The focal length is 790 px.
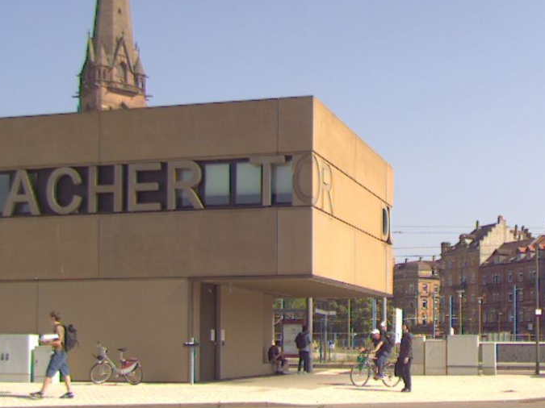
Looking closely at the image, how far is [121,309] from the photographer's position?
23.2 m

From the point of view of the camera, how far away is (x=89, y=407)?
15394 millimetres

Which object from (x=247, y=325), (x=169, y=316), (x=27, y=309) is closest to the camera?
(x=169, y=316)

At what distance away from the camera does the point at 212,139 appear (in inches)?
901

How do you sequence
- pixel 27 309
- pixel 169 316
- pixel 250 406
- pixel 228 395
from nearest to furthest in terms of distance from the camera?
pixel 250 406
pixel 228 395
pixel 169 316
pixel 27 309

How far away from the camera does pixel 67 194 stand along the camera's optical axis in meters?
24.3

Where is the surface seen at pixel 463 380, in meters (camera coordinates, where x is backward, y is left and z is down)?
(-23.75, -5.88, 5.21)

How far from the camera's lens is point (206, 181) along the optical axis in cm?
2308

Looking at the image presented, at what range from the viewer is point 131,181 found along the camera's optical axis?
23.7m

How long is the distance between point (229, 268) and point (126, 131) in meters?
4.91

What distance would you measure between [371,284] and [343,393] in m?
9.44

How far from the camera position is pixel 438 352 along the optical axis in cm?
2820

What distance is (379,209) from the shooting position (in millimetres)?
29314

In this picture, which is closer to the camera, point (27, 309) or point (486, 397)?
point (486, 397)

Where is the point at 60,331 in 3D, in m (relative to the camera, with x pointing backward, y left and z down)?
(-17.76, 4.45, 2.67)

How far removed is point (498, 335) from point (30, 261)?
35.7m

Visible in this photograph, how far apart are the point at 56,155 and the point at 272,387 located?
385 inches

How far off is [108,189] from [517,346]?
35.3 m

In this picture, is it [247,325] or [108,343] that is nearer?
[108,343]

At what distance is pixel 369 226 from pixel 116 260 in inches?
341

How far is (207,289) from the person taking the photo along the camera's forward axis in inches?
946

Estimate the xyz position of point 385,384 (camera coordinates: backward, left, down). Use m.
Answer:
(-21.29, -3.07, 4.71)

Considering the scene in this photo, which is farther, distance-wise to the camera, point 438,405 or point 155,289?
point 155,289
